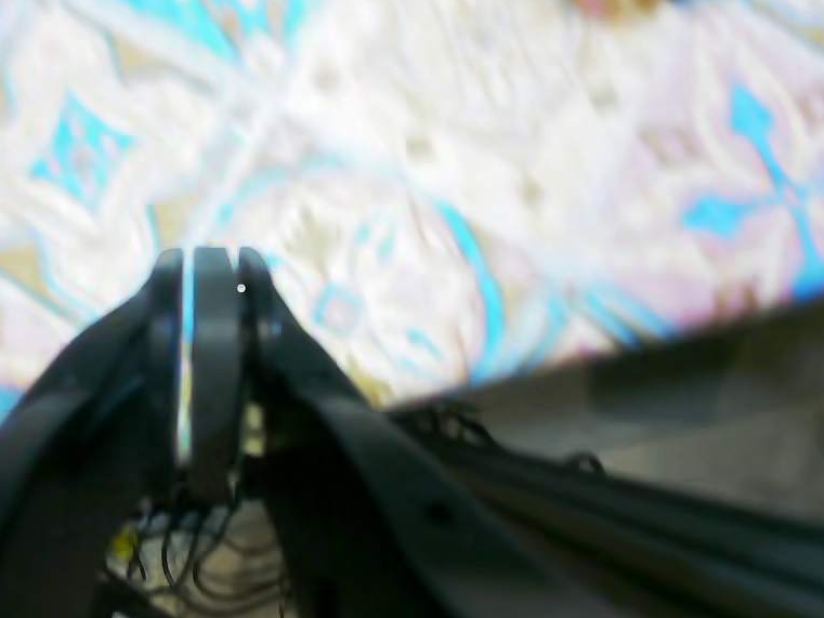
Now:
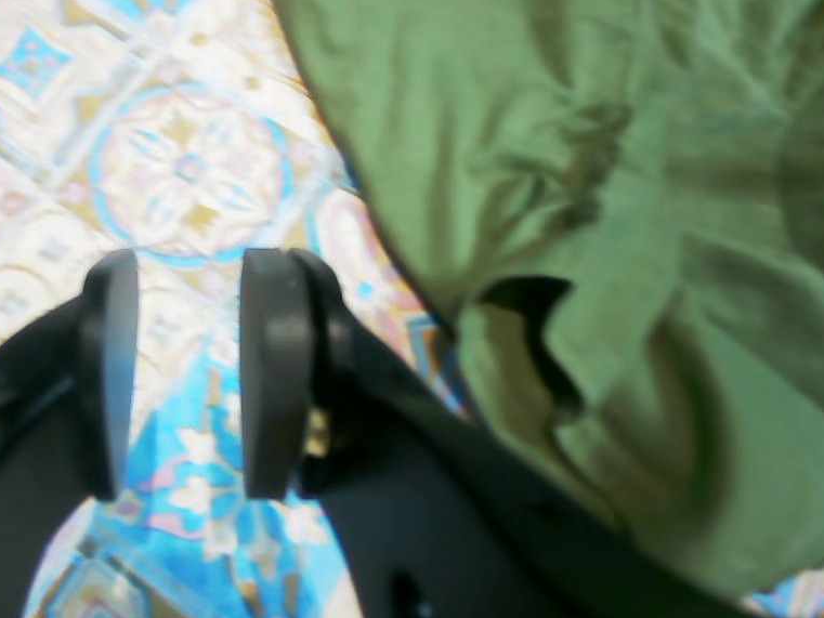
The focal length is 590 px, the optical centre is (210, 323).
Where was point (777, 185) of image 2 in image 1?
out of view
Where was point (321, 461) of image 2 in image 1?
on the gripper
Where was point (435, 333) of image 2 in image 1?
out of view
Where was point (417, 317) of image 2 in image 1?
out of view
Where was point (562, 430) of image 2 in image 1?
out of view
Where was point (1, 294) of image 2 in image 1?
out of view
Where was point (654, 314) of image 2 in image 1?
out of view
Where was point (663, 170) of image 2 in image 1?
out of view
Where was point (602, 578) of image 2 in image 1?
on the gripper
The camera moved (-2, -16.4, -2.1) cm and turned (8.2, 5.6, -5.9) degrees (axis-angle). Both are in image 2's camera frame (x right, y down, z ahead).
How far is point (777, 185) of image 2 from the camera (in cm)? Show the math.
Same point in image 1: out of view, so can't triangulate
Estimated depth ≈ 25.8 cm
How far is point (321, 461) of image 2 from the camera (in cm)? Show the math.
Same point in image 1: it moves with the camera, so can't triangulate
Estimated depth ≈ 9.6 cm
